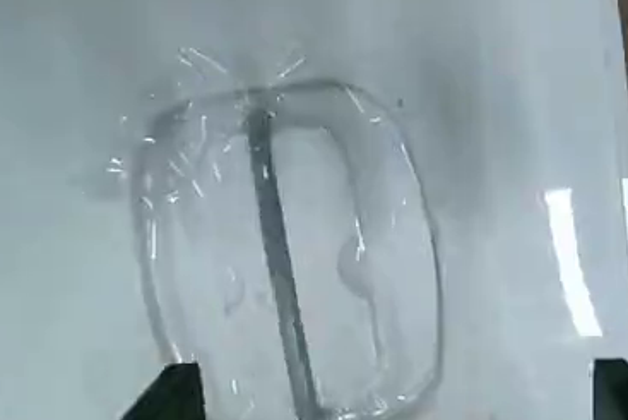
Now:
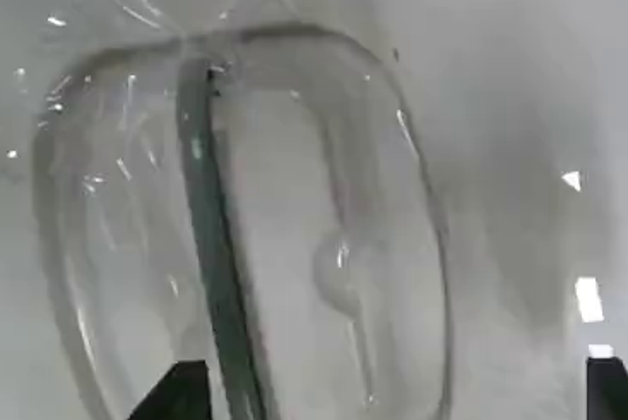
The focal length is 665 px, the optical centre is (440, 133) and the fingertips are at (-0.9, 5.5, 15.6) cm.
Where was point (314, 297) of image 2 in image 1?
[337, 283]
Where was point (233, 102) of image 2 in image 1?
[280, 136]
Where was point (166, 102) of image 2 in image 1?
[231, 136]
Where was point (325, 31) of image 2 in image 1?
[347, 86]
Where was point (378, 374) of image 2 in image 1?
[387, 345]
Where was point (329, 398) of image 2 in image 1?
[348, 361]
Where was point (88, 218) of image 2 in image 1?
[168, 220]
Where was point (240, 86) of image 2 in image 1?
[285, 124]
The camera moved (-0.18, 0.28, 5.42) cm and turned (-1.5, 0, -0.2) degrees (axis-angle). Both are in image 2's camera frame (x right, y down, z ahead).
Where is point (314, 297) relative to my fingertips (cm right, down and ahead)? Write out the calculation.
In image 1: (337, 283)
Lens distortion: small
With the camera's turn undone = (337, 283) rotated by (1.5, 0, 0.2) degrees = (337, 264)
Disparity in y = 264 - 297 = -33 px
Pixels from centre = 264 - 133 = 131 px
Depth = (focal length * move down - pixels from centre * move ahead) / disparity = (665 * 0.28 - 131 * 5.42) / (-33) = (186.2 - 710.02) / (-33) = -523.82 / (-33) = 15.9 cm
Right of the camera = (x - centre x) * depth / focal length = (314 - 440) * 15.9 / 665 = -3.0 cm
Down from the camera = (y - centre y) * depth / focal length = (297 - 133) * 15.9 / 665 = 3.9 cm
From the fingertips = (right, down, depth) - fingertips = (-3.0, 3.9, 15.9) - (-0.9, 5.5, 15.6) = (-2.1, -1.6, 0.3) cm
Between the fingers? maybe
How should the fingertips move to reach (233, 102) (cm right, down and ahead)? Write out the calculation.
In image 1: (280, 136)
Lens distortion: small
With the camera's turn undone = (280, 136) rotated by (1.5, 0, 0.2) degrees = (280, 118)
Disparity in x = 280 - 233 = 47 px
Pixels from centre = 280 - 440 = -160 px
Depth = (focal length * move right - pixels from centre * move ahead) / disparity = (665 * (-0.18) - (-160) * 5.42) / 47 = (-119.7 - (-867.2)) / 47 = 747.5 / 47 = 15.9 cm
Right of the camera = (x - centre x) * depth / focal length = (233 - 440) * 15.9 / 665 = -4.9 cm
Down from the camera = (y - centre y) * depth / focal length = (102 - 133) * 15.9 / 665 = -0.7 cm
From the fingertips = (right, down, depth) - fingertips = (-4.9, -0.7, 15.9) - (-0.9, 5.5, 15.6) = (-4.0, -6.2, 0.3) cm
Between the fingers? no
